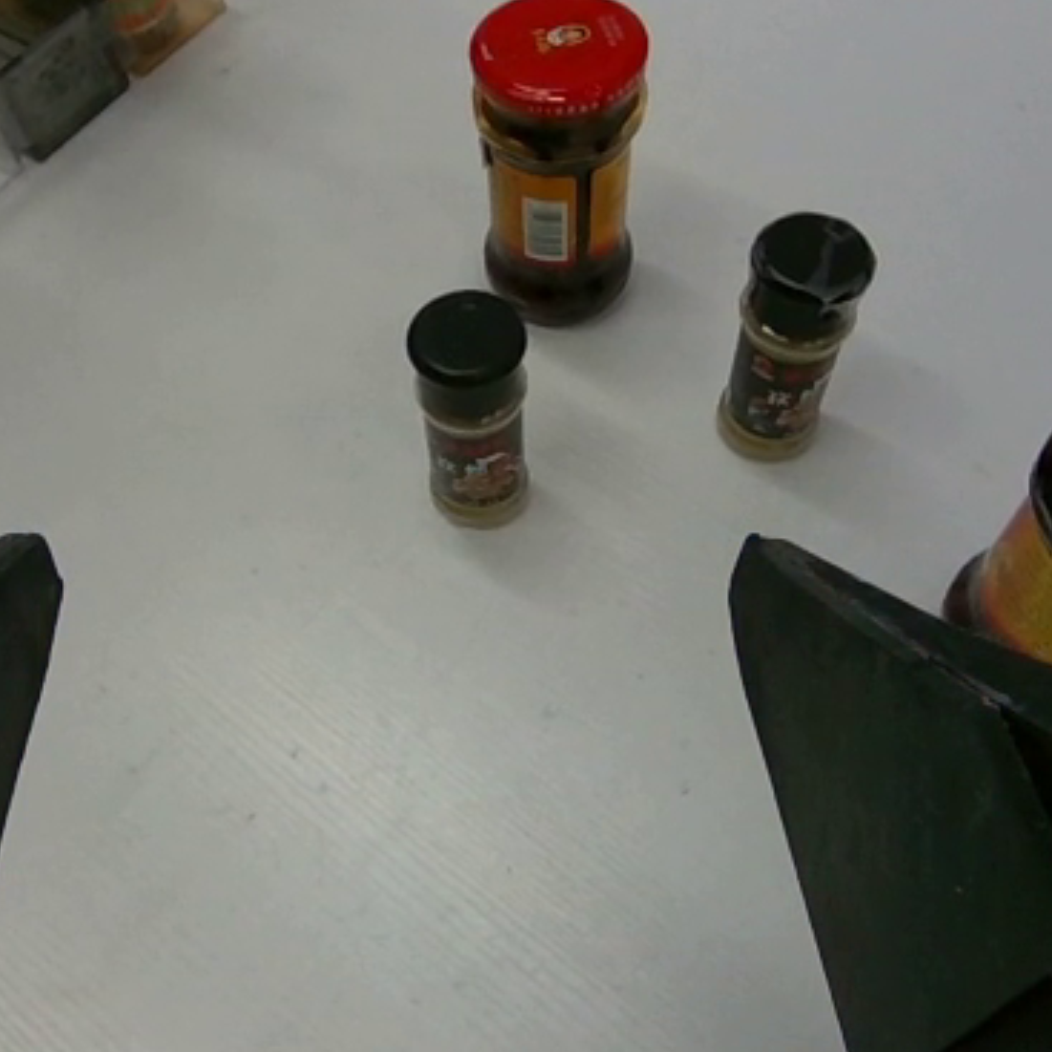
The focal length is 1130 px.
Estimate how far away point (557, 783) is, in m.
0.392
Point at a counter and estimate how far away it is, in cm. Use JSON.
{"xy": [196, 692], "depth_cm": 42.6}
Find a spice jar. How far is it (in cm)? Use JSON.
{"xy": [468, 405], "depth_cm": 38.2}
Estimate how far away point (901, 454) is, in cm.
44.9
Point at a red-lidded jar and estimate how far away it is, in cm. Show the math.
Location: (560, 147)
Opposite edges: (483, 156), (629, 156)
Size in the image = 629 - 483 = 146 px
Actual size: about 5.6 cm
Distance = focal length * actual size / size in the image = 1130 * 5.6 / 146 = 43.3 cm
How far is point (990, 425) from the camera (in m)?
0.452
